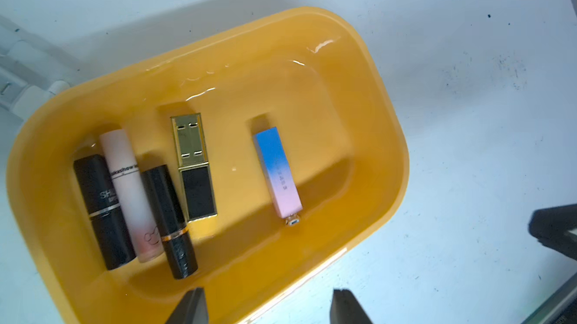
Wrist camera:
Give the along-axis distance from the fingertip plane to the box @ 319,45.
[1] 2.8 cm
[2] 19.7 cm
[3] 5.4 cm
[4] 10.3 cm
[2]
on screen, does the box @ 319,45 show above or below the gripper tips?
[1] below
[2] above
[2]
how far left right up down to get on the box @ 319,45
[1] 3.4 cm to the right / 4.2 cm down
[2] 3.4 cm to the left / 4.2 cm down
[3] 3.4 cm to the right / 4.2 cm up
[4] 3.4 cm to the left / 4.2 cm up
[3]
